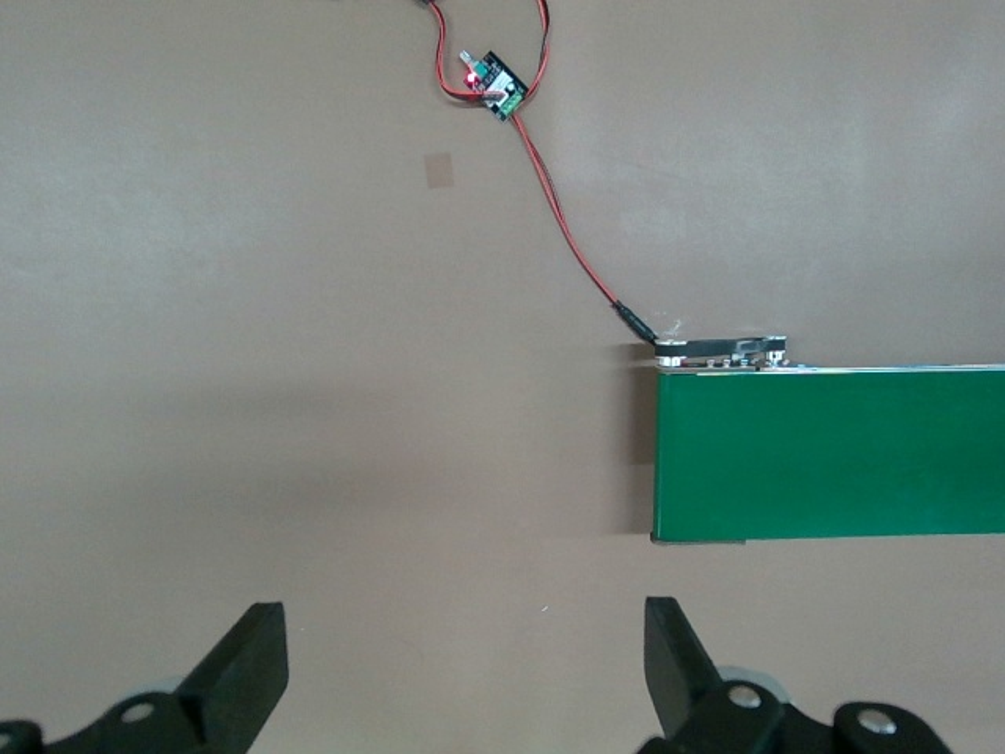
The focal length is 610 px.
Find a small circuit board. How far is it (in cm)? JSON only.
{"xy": [490, 77], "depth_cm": 52.3}
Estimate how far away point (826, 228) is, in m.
0.556
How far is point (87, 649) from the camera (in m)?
0.620
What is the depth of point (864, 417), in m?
0.516
